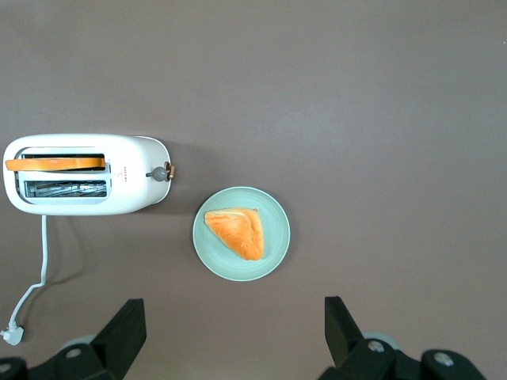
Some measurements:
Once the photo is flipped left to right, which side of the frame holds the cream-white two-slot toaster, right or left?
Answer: Right
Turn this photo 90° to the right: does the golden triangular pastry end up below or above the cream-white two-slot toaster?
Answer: Below
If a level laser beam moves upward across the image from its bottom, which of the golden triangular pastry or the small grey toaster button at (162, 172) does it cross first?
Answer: The golden triangular pastry
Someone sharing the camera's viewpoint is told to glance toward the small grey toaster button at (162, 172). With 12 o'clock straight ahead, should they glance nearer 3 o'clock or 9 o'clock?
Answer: 9 o'clock
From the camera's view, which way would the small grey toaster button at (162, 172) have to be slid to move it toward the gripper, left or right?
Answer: Right
